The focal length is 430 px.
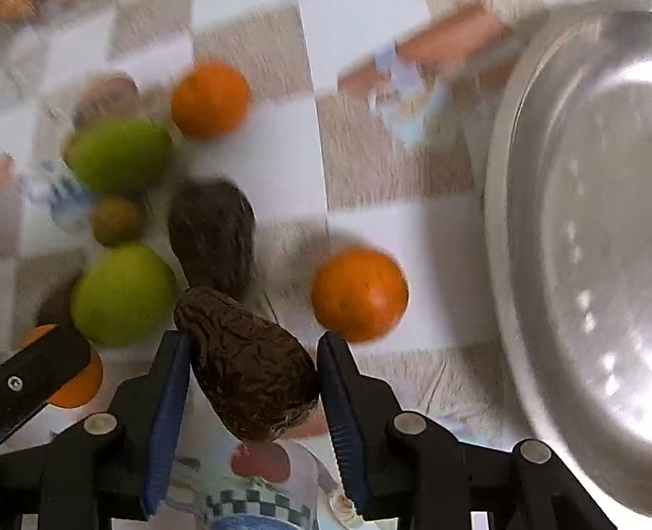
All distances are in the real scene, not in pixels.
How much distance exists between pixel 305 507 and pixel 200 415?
2.45 inches

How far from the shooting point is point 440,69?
184mm

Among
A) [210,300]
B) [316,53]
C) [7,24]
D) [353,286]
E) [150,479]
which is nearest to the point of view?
[150,479]

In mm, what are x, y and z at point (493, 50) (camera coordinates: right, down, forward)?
(85, -99, 179)

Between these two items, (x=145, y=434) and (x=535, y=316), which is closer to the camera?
(x=145, y=434)

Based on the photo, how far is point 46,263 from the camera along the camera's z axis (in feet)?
0.71

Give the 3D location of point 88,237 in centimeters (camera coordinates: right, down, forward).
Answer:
(-13.1, -1.4, 21.3)

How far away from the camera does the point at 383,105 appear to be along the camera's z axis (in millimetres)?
189

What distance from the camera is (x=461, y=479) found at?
67mm

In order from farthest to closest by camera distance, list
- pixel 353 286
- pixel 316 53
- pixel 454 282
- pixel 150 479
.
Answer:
pixel 316 53 > pixel 454 282 > pixel 353 286 > pixel 150 479

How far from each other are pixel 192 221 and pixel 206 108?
0.178ft

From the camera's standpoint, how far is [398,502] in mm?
70

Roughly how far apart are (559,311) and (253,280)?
5.15 inches

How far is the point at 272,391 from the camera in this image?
0.365 ft

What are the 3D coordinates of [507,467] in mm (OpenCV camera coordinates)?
(39, 41, 76)

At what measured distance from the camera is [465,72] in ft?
0.60

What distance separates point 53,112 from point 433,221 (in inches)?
9.93

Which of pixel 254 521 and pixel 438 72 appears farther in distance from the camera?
pixel 438 72

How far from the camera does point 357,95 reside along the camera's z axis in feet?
0.63

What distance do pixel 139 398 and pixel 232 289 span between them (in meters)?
0.09

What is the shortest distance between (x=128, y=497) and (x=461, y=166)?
0.17m

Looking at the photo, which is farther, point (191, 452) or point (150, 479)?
point (191, 452)

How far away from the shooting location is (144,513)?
0.205 ft
